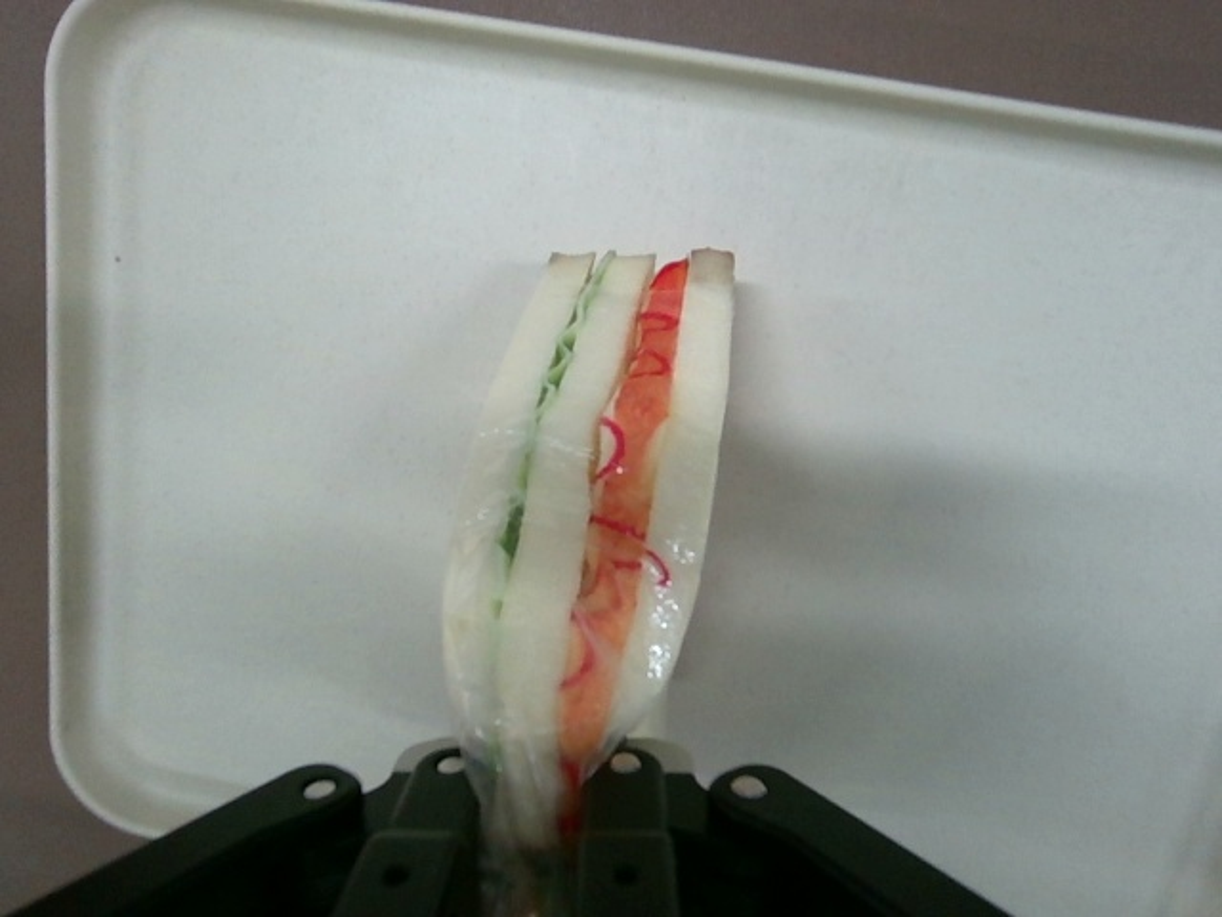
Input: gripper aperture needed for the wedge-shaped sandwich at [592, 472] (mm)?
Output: Approximately 44 mm.
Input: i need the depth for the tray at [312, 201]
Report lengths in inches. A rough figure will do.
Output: 8 in from the camera.
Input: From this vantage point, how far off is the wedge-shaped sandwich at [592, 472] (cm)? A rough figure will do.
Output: It's 13 cm away.
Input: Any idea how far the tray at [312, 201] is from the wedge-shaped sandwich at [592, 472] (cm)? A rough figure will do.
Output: About 14 cm.
